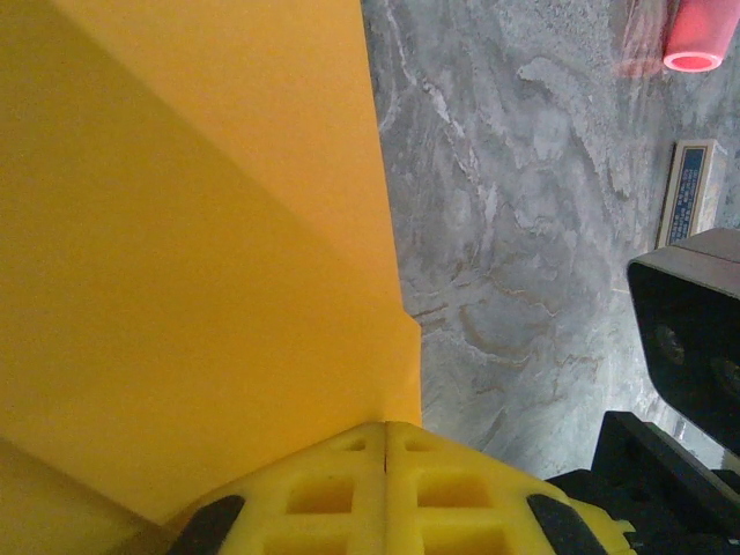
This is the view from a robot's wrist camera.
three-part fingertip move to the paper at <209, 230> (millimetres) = 22 to the left, 52 up, 14 back
